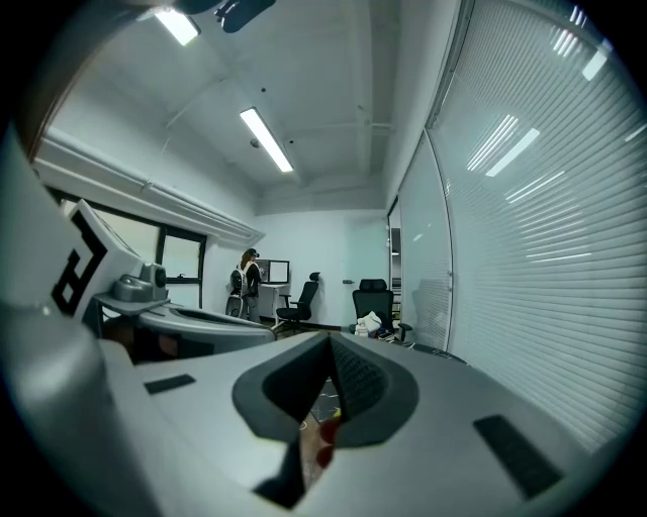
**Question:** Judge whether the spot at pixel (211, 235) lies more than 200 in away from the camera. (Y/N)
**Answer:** N.

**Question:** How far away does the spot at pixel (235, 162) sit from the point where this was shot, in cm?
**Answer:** 265.2 cm.

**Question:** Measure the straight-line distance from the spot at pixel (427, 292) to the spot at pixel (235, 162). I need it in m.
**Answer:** 3.939 m.

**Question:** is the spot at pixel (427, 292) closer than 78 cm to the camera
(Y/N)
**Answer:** N.

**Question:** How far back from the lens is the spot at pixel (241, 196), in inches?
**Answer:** 122.0 in.

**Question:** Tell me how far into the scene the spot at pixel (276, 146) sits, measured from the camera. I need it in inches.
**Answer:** 72.4 in.

